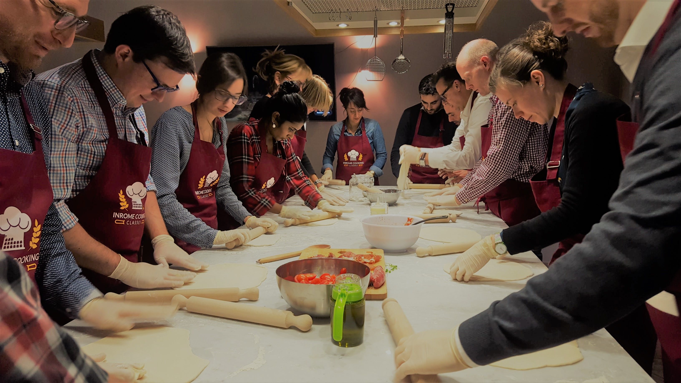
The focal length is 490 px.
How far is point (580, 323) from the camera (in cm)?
83.5
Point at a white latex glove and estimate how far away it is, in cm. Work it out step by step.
Location: (122, 313)
Edges: (78, 315), (176, 310)
Apparent size = sqrt((176 - 78)**2 + (315 - 310)**2) = 98 px
Real size ~ 23.3 cm
Depth = focal length * real size / apparent size = 490 * 23.3 / 98 = 116.5 cm
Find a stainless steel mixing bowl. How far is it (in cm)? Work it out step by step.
Location: (315, 292)
Edges: (280, 291), (368, 268)
Apparent size = sqrt((368 - 280)**2 + (291 - 268)**2) = 91 px
Real size ~ 23.3 cm
Depth = focal length * real size / apparent size = 490 * 23.3 / 91 = 125.5 cm
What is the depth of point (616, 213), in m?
0.81
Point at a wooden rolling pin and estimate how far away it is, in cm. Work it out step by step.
Location: (187, 293)
Edges: (104, 297), (259, 293)
Apparent size = sqrt((259 - 104)**2 + (297 - 293)**2) = 155 px
Real size ~ 42.4 cm
Depth = focal length * real size / apparent size = 490 * 42.4 / 155 = 134.0 cm
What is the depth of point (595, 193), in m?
1.43
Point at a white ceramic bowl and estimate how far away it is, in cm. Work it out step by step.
Location: (391, 232)
Edges: (362, 227), (420, 233)
Apparent size = sqrt((420 - 362)**2 + (233 - 227)**2) = 58 px
Real size ~ 21.1 cm
Depth = focal length * real size / apparent size = 490 * 21.1 / 58 = 178.3 cm
